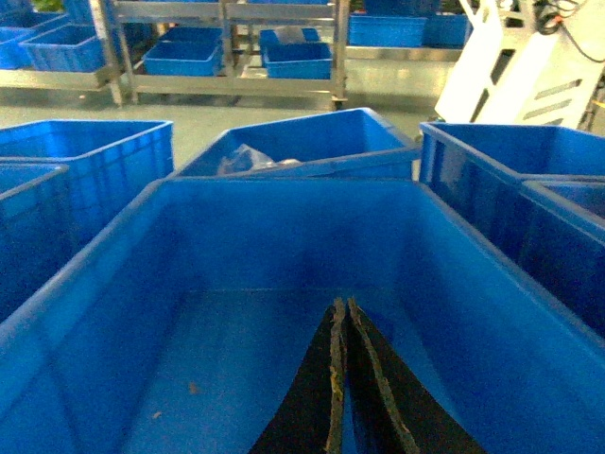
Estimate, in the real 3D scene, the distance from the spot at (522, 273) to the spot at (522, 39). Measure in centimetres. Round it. 150 cm
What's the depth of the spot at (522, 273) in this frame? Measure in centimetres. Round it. 27 cm
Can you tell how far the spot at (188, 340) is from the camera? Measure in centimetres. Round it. 44 cm
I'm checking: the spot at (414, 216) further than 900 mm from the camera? no
